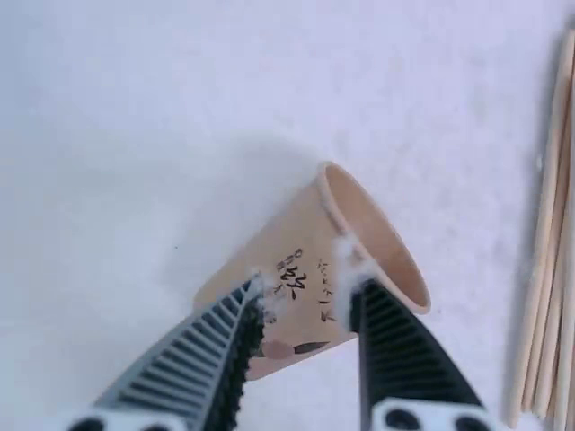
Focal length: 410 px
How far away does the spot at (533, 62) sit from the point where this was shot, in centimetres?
The distance from the camera to the spot at (533, 62) is 17.3 centimetres.
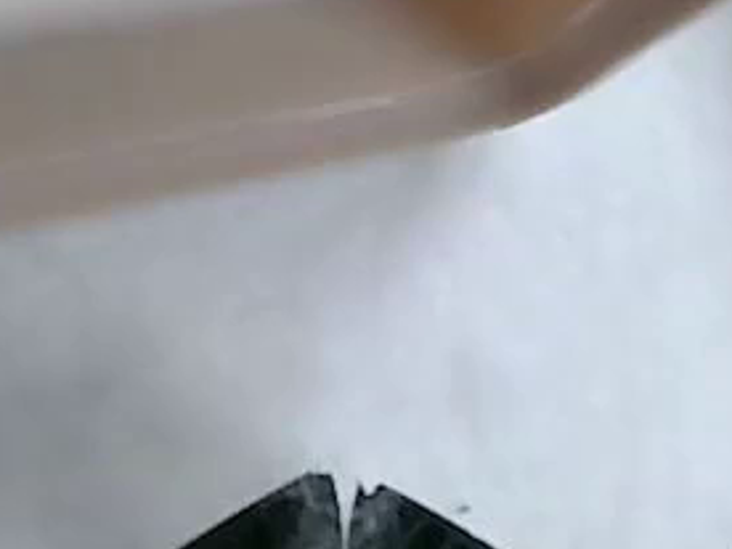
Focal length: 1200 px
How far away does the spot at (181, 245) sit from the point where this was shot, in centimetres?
The distance from the camera to the spot at (181, 245) is 13.8 centimetres.
